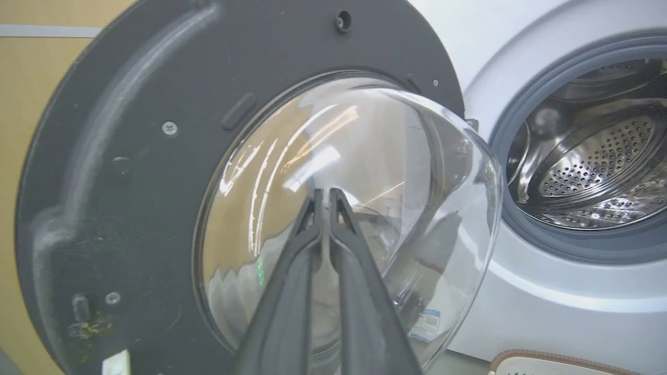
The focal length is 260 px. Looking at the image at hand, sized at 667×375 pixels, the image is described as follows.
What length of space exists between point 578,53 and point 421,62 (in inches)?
9.81

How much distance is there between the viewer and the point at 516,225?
42.0 cm

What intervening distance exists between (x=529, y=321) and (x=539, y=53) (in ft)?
1.51

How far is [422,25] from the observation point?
23.8cm

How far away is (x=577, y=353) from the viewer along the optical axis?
16.97 inches

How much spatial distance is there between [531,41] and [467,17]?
0.302 feet

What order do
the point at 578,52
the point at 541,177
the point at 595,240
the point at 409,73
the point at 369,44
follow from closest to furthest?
the point at 369,44, the point at 409,73, the point at 578,52, the point at 595,240, the point at 541,177

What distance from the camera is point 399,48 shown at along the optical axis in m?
0.23

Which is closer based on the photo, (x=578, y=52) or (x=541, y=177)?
(x=578, y=52)

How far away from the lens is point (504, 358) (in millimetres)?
423

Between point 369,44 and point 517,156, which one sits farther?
point 517,156

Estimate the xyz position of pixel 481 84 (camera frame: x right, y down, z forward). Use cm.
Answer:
(22.5, -14.5, 37.1)

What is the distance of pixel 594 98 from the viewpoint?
1.772 ft

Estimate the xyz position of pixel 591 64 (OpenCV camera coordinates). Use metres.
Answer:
(0.341, -0.153, 0.307)

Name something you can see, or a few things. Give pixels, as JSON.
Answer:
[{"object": "glass bowl", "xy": [389, 174]}]

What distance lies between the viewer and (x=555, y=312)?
0.42 metres

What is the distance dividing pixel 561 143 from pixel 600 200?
0.16m

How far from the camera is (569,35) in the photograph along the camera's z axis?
1.011 ft
